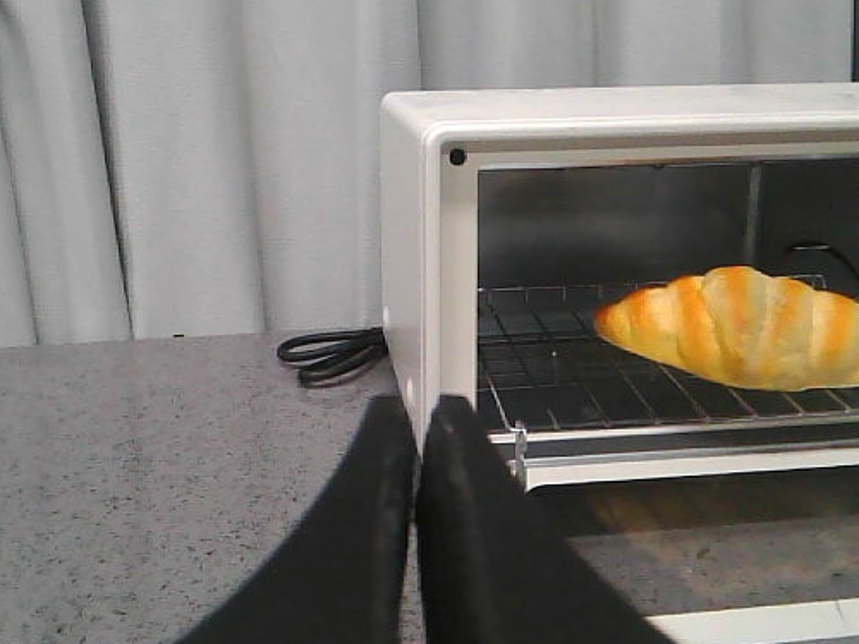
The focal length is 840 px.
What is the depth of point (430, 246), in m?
0.40
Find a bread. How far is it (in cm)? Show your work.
Location: (736, 327)
Edge pixels: (748, 387), (778, 277)
Size in pixels = √((778 − 748)² + (387 − 277)²) = 114 px
Actual size ≈ 5.7 cm
Distance from the camera = focal length × actual size / size in pixels = 840 × 5.7 / 114 = 42.0 cm
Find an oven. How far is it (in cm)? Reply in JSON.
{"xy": [538, 206], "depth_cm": 64.8}
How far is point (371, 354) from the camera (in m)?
0.64
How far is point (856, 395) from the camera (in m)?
0.47
